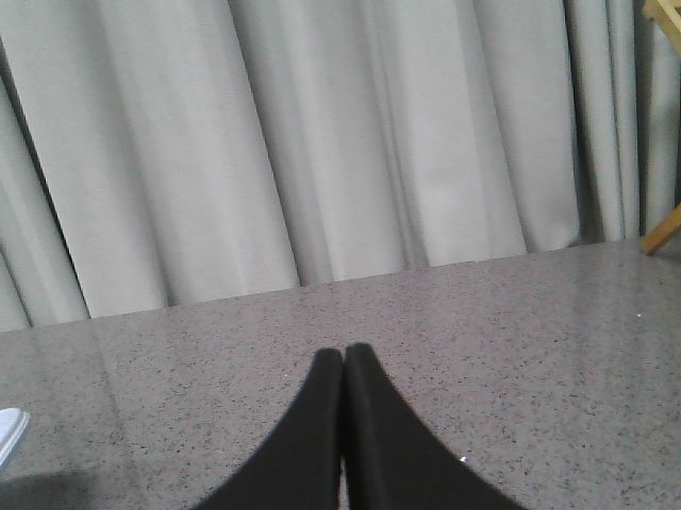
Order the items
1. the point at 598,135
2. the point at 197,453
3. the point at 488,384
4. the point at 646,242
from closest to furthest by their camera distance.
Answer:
the point at 197,453, the point at 488,384, the point at 646,242, the point at 598,135

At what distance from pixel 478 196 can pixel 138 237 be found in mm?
423

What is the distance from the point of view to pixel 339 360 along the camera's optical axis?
10.5 centimetres

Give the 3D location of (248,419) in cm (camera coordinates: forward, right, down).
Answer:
(41.2, -7.6, 13.8)

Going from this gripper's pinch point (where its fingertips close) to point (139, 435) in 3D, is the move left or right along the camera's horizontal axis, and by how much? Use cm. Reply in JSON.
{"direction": "left", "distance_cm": 16.2}

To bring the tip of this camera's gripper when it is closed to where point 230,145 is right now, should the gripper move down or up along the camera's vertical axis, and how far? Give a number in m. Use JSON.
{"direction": "up", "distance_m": 0.149}

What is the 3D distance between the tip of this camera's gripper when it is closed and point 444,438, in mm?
272

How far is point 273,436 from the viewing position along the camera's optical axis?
79 millimetres

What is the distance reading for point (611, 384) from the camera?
393 millimetres

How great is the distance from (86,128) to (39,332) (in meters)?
0.259

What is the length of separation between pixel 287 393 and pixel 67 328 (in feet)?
1.175

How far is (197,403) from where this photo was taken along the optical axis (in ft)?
1.457

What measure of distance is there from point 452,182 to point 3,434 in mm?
511

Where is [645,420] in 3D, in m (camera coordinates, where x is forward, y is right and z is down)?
(0.350, 0.201, 0.117)

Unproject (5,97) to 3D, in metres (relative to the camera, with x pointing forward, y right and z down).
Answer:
(0.587, -0.378, -0.165)

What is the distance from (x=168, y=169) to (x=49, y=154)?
12.9 centimetres

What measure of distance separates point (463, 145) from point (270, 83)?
0.244 meters

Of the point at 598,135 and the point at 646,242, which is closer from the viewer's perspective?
the point at 646,242

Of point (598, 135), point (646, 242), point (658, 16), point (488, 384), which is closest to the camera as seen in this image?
point (488, 384)

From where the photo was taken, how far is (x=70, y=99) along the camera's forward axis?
0.583 meters

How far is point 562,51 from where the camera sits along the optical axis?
2.053 ft

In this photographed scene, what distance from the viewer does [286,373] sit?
47.0 centimetres

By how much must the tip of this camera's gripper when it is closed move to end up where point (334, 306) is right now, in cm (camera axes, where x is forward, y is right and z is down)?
(47.6, -1.2, 3.9)

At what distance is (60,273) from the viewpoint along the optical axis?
0.648 metres

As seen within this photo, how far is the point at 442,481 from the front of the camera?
0.216 ft

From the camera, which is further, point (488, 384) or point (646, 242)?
point (646, 242)

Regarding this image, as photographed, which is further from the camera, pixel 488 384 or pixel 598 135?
pixel 598 135
